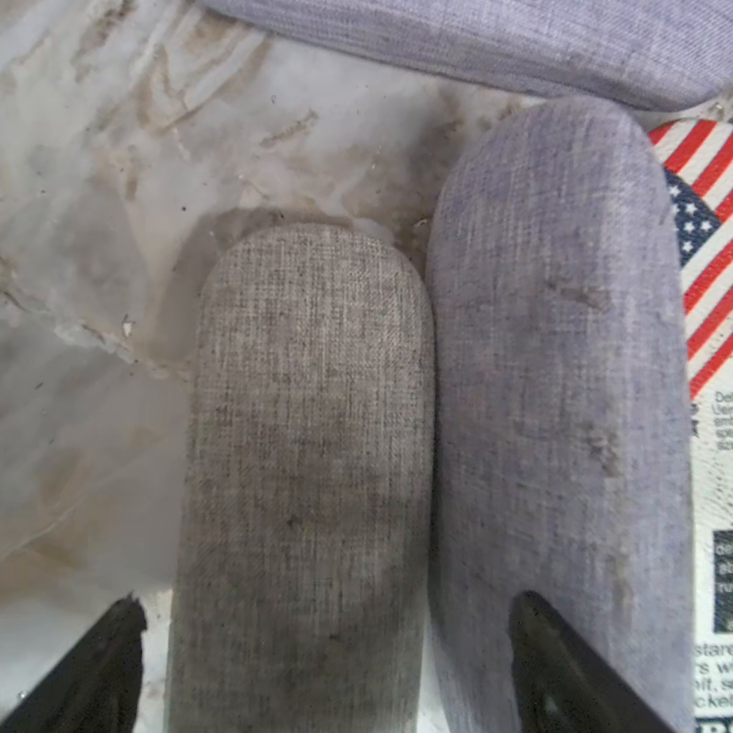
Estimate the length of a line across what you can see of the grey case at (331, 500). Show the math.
Real size ≈ 5.5 cm
Opposite edges: (186, 489), (429, 508)
Size in the image = √((429 - 186)² + (508 - 489)²) = 244 px
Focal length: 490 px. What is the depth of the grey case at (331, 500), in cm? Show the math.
Distance = focal length · real size / size in the image = 490 · 5.5 / 244 = 11.0 cm
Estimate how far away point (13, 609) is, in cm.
13.4
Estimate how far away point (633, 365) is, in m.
0.087
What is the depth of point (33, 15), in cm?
13.2
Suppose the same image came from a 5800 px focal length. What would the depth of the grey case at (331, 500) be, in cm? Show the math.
Distance = focal length · real size / size in the image = 5800 · 5.5 / 244 = 130.7 cm
